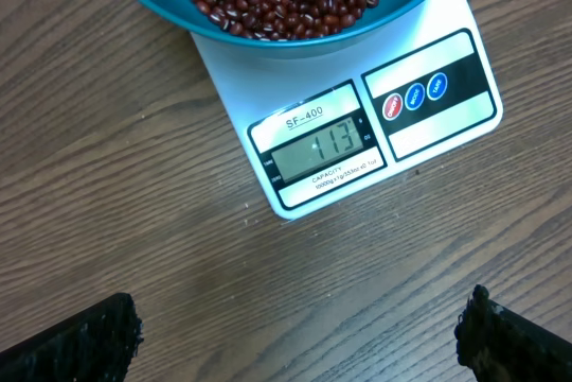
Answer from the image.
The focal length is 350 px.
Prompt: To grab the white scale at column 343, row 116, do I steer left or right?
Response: Right.

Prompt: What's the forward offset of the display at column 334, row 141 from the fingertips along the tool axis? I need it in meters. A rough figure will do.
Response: About 0.13m.

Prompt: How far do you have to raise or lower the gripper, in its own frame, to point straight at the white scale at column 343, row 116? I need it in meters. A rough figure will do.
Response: 0.02m up.

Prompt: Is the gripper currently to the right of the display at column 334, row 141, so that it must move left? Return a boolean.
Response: False

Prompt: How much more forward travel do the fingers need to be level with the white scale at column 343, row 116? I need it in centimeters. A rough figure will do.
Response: About 13cm.

